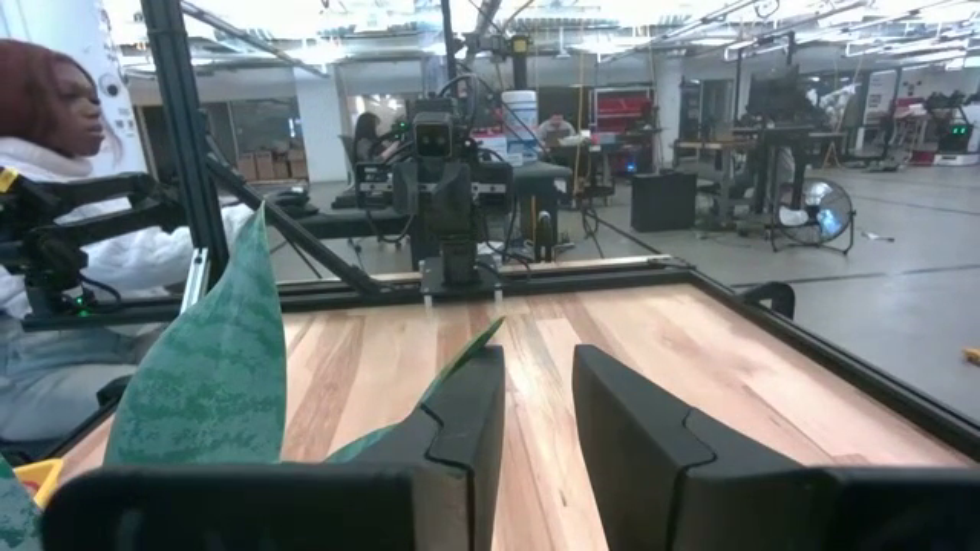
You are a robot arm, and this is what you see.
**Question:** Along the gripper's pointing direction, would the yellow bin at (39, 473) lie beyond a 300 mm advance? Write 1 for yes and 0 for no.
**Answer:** 0

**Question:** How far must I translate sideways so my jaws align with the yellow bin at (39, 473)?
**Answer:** 302 mm left

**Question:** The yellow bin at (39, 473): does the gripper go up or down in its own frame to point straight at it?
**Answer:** down

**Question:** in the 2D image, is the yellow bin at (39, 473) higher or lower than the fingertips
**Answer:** lower

